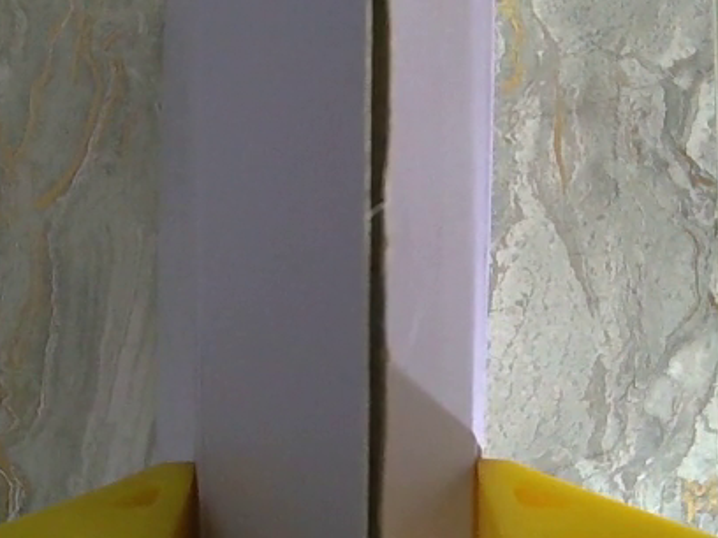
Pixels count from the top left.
Relative to the camera, point <97, 92> sits at a depth of 21 cm.
The actual distance between point <97, 92> and point <21, 417> is close to 10 cm.
Between point <266, 50> and point <551, 426>, the one that lies farther from the camera is point <551, 426>.
The z-distance from the camera to point <460, 496> is 8 cm.
The scene depth at point <73, 364> is 21 cm.
